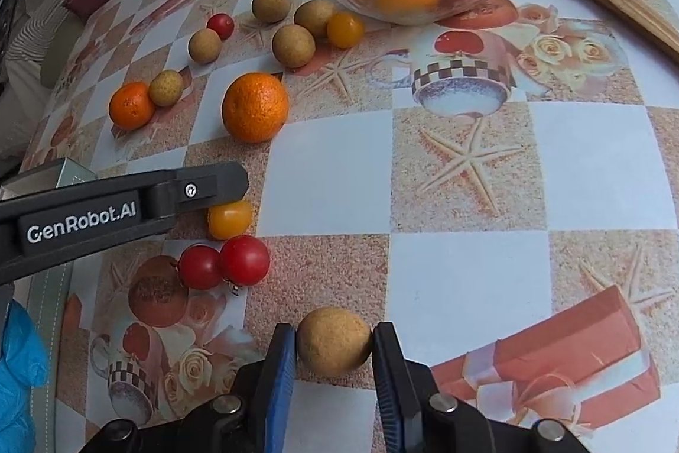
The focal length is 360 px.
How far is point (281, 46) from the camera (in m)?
0.180
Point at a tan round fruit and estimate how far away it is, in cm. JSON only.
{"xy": [334, 350], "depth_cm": 11.1}
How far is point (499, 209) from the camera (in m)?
0.134
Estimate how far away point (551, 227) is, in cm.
12.4
